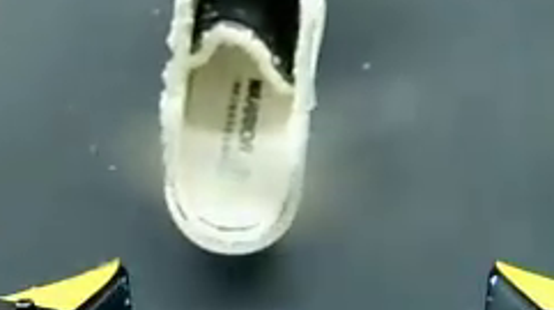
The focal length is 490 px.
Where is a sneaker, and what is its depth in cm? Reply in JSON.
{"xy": [237, 76], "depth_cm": 28.1}
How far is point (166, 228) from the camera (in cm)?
26.9
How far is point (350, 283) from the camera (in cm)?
27.9
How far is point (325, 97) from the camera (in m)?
0.33
